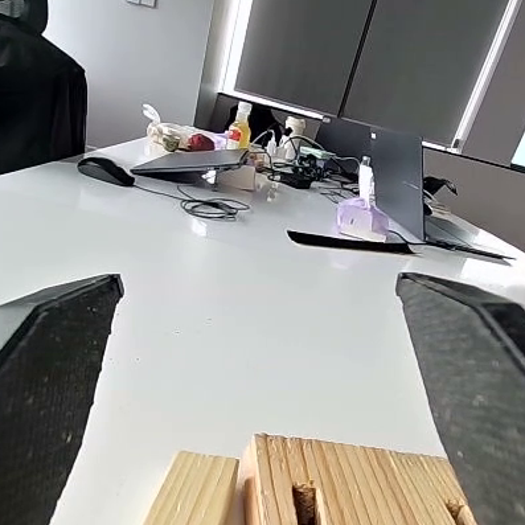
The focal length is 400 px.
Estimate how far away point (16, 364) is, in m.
0.061
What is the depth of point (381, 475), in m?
0.192
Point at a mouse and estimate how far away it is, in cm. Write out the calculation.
Pixel: (101, 168)
Endpoints: (80, 162), (134, 178)
Apparent size = √((134 − 80)² + (178 − 162)²) = 56 px
Real size ≈ 10.1 cm
Distance = focal length × real size ÷ apparent size = 400 × 10.1 ÷ 56 = 72.1 cm
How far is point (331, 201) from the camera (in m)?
1.101
